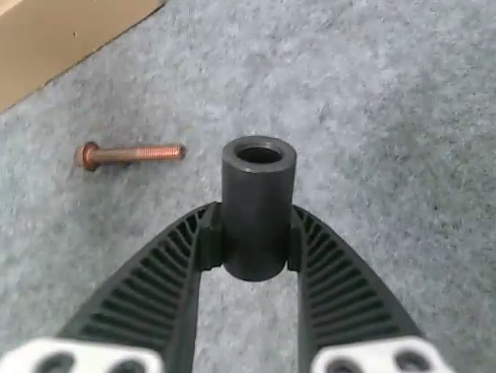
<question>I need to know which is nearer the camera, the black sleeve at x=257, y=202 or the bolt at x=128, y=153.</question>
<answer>black sleeve</answer>
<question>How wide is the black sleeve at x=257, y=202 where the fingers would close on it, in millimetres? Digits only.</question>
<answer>20</answer>
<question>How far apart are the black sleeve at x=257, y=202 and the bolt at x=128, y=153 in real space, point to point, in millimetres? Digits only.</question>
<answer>194</answer>
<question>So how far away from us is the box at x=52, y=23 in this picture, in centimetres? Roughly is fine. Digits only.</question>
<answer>31</answer>
